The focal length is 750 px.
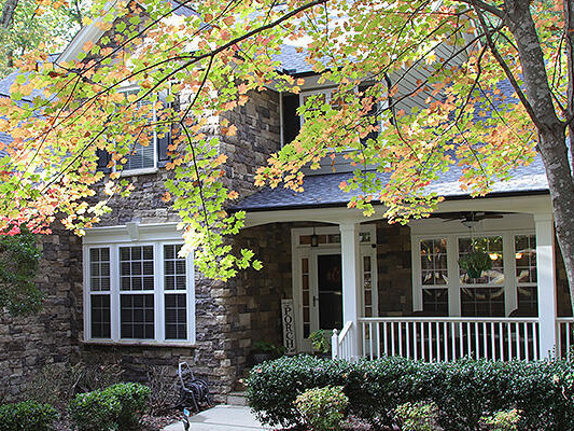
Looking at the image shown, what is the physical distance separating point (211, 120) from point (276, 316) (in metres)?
4.02

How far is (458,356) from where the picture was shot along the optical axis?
38.8ft

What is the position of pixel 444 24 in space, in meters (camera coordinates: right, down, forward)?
(1.22, -1.51, 6.12)

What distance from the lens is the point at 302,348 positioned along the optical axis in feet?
47.6

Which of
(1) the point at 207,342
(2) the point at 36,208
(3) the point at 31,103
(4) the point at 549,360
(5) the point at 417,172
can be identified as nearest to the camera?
(3) the point at 31,103

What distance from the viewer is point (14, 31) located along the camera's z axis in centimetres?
2828

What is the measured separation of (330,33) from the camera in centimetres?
710

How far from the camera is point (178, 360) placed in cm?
1273

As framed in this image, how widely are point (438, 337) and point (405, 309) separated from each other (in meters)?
2.28

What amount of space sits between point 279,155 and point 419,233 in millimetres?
7917

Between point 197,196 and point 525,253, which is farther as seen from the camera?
point 525,253

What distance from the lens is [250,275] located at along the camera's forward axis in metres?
13.2

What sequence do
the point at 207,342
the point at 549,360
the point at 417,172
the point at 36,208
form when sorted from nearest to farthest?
1. the point at 36,208
2. the point at 417,172
3. the point at 549,360
4. the point at 207,342

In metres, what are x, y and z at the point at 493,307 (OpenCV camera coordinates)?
(3.53, 1.61, 13.51)

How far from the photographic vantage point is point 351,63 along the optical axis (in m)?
6.39

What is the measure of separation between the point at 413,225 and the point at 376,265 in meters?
1.03

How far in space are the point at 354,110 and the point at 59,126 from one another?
8.26 ft

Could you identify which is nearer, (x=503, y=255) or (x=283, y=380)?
(x=283, y=380)

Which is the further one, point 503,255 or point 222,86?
point 503,255

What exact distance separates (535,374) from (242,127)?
6.27 m

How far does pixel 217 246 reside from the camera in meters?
5.96

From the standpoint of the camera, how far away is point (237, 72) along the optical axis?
5522mm

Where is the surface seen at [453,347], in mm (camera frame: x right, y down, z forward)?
(2386, 1923, 11224)
